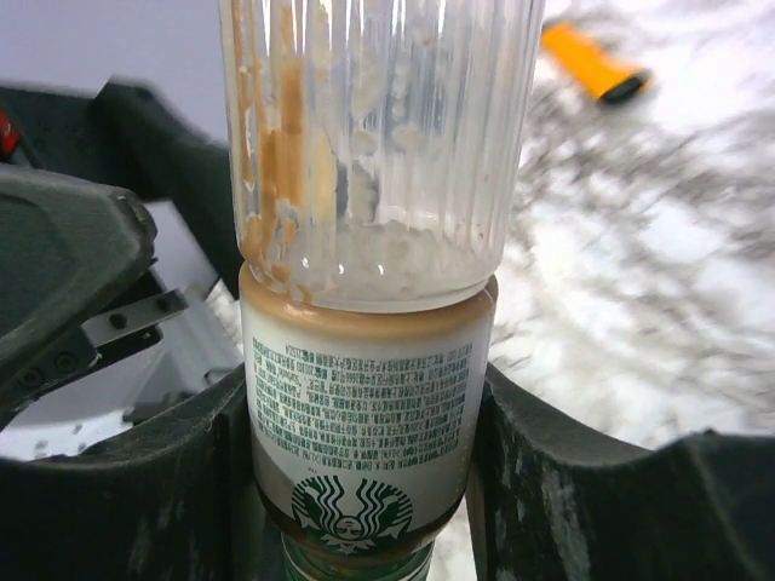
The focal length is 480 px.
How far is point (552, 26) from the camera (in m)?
0.46
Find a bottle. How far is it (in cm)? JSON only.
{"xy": [378, 109], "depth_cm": 6.1}
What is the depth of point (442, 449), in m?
0.09
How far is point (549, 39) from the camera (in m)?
0.45
